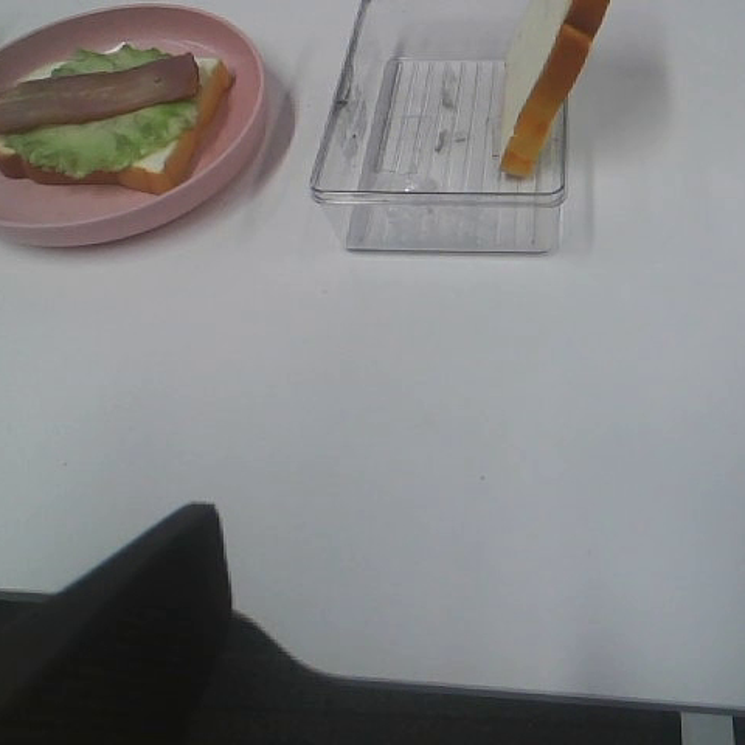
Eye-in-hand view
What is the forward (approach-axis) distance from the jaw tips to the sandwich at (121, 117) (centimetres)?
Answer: 37.4 centimetres along the approach axis.
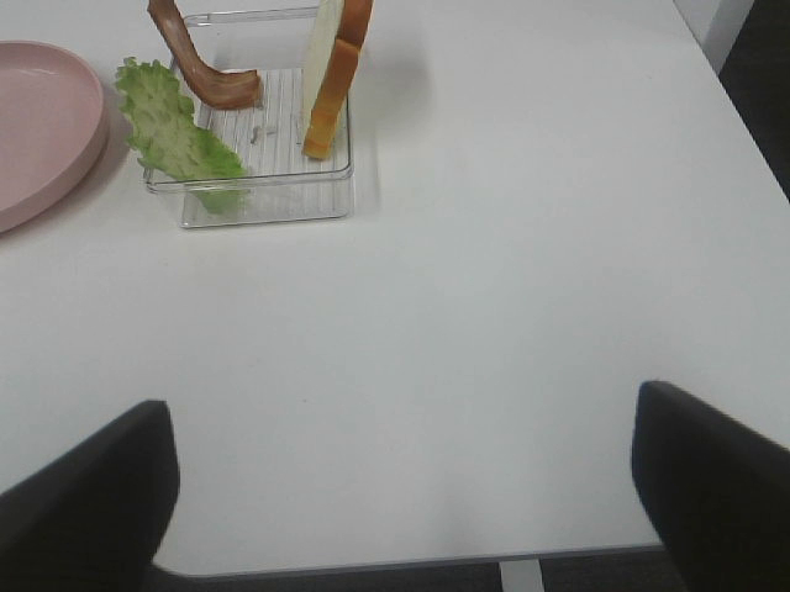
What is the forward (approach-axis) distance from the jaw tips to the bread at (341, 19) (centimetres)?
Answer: 30.3 centimetres along the approach axis.
